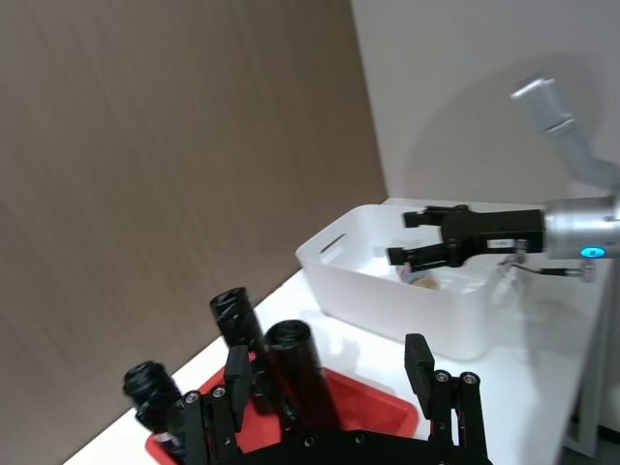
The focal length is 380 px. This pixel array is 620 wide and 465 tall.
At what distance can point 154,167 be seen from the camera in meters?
0.55

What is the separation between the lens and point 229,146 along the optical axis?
637 millimetres

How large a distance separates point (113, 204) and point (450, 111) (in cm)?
64.8

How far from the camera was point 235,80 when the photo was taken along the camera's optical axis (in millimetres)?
630

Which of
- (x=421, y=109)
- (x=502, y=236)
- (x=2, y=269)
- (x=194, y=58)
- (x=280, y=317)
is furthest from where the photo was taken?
(x=421, y=109)

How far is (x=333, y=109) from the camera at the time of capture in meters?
0.81

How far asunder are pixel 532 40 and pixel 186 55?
562 millimetres

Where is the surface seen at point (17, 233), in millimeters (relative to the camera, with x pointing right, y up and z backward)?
(-343, -7, -441)

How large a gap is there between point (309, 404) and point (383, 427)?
0.09 m

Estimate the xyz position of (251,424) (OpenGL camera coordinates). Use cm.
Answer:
(-7.5, -24.6, -47.5)

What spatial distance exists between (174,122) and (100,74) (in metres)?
0.11

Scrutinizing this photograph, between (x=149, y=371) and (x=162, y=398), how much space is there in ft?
0.09

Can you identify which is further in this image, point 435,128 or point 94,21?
point 435,128

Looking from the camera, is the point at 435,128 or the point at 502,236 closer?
the point at 502,236

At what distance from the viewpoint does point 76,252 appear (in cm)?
48.7

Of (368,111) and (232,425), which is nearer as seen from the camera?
(232,425)

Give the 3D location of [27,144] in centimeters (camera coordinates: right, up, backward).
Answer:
(-33.0, 9.7, -43.9)

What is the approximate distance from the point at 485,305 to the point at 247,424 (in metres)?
0.33

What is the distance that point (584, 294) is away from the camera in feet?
1.79

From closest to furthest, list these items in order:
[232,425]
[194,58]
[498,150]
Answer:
[232,425] < [194,58] < [498,150]

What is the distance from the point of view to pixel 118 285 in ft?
1.74

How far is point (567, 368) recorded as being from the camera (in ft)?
1.47

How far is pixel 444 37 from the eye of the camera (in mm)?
713
